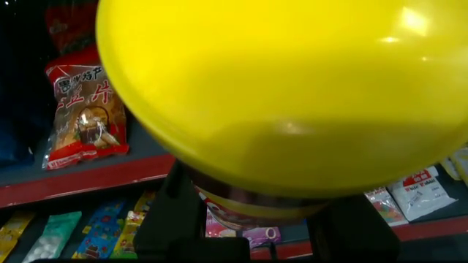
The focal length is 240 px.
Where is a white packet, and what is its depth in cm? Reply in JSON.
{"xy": [420, 194], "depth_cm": 63.6}
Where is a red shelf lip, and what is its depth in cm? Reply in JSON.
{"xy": [145, 169], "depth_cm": 41.8}
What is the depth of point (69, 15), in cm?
54.3
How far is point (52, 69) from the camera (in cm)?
51.4
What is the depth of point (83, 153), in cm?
44.9
